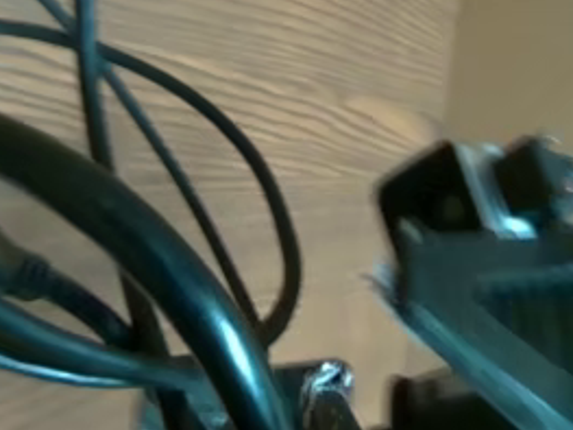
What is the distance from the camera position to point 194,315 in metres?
0.066

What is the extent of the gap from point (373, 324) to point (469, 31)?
353 millimetres

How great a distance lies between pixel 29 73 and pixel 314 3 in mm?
267

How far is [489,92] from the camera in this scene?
2.633ft

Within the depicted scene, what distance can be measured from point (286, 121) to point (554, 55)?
0.383 m

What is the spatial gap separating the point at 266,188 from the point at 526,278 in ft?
1.340

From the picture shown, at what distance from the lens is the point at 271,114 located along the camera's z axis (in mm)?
520

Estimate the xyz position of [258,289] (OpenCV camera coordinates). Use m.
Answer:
(-0.022, 0.056, 0.552)

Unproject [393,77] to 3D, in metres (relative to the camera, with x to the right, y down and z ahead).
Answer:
(0.105, -0.135, 0.688)

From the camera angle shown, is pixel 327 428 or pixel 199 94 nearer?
pixel 327 428

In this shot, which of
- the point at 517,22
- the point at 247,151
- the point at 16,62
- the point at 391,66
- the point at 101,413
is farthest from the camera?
the point at 517,22

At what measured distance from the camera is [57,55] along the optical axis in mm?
351

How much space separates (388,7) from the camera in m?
0.655

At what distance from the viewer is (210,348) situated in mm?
67

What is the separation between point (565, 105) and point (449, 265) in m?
0.703

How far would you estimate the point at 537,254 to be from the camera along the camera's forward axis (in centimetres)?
13.3

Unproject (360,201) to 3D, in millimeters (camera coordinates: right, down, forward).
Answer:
(71, -13, 676)

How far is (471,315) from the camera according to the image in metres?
0.119

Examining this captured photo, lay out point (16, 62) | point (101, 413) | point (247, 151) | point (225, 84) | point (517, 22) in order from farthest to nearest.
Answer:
point (517, 22)
point (247, 151)
point (225, 84)
point (101, 413)
point (16, 62)

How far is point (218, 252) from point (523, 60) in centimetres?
46.6

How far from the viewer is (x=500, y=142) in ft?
2.610

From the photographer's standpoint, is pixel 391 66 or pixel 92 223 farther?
pixel 391 66

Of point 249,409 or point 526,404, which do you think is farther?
point 526,404
